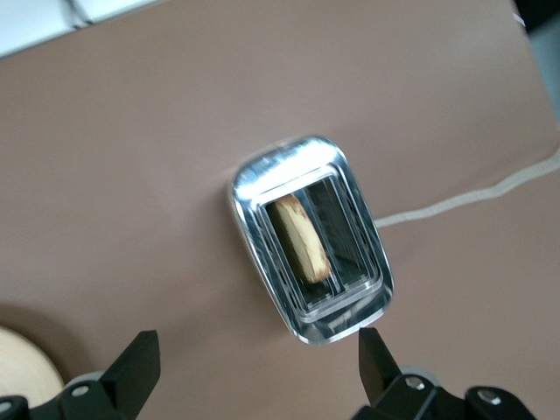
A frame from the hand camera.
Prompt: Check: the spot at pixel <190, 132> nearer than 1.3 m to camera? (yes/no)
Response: Yes

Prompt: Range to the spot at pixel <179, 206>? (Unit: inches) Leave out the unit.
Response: 22

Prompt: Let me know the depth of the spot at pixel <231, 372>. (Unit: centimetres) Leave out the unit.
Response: 57

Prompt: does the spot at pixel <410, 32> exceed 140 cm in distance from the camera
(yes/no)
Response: No

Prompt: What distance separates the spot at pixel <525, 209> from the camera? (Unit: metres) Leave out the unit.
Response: 0.67

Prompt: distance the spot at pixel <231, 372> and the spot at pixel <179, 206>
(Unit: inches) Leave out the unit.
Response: 12

